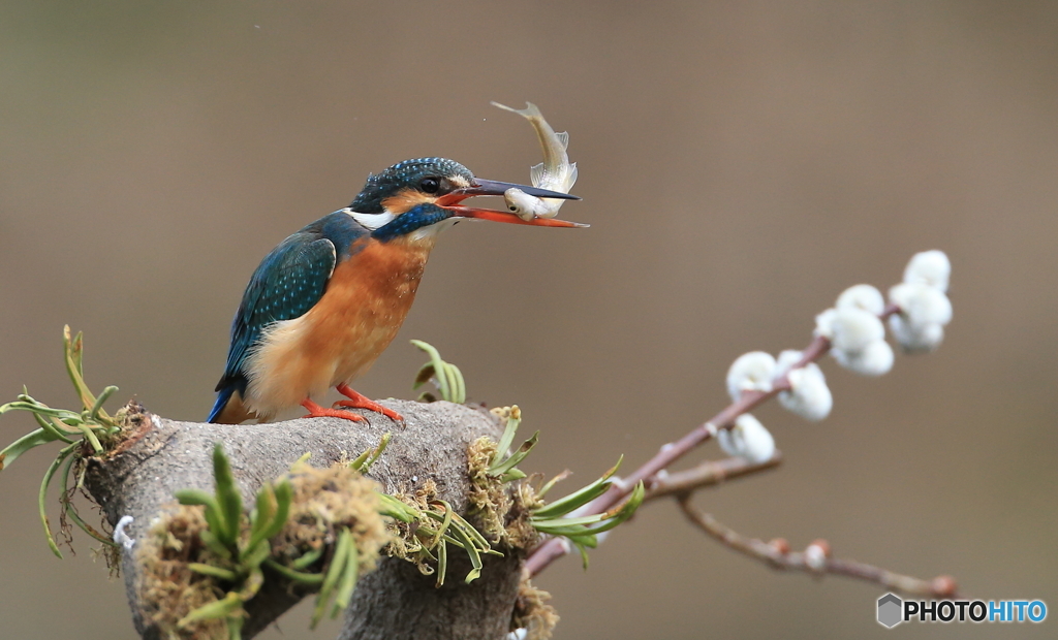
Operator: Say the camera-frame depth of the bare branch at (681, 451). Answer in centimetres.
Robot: 40.3 centimetres.
